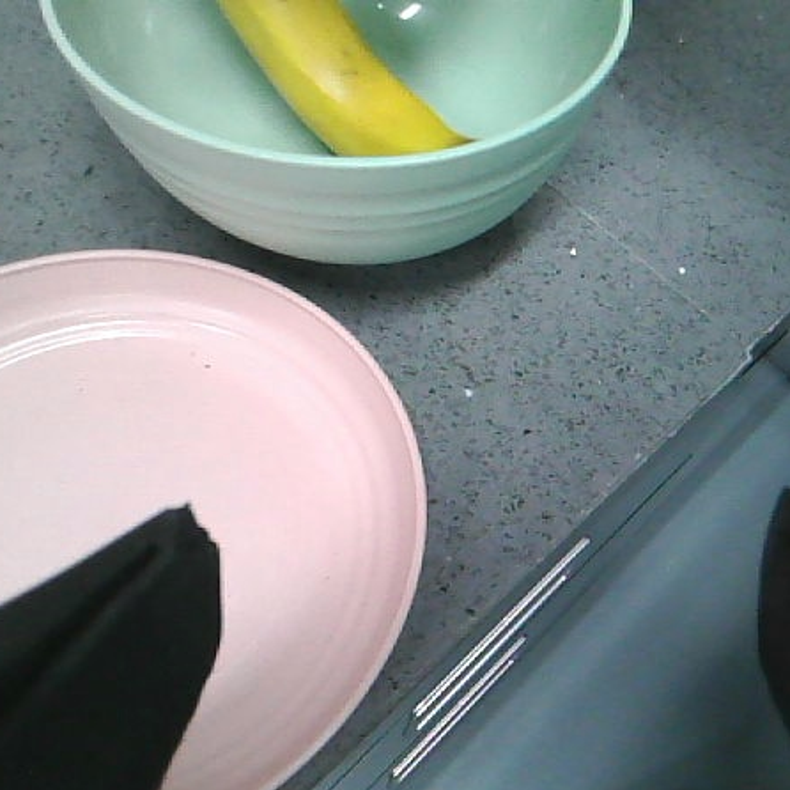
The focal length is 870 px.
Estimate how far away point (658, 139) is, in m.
0.429
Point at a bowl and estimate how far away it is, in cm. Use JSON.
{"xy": [356, 186], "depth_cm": 25.6}
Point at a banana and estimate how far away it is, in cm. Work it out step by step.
Position in the image: (340, 85)
Edge pixels: (298, 114), (367, 49)
Span in the image = sqrt((367 - 298)^2 + (114 - 49)^2) = 95 px
True span: about 3.7 cm
Distance = focal length * true span / span in the image = 870 * 3.7 / 95 = 33.9 cm
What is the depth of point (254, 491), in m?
0.295
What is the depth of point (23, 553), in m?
0.273
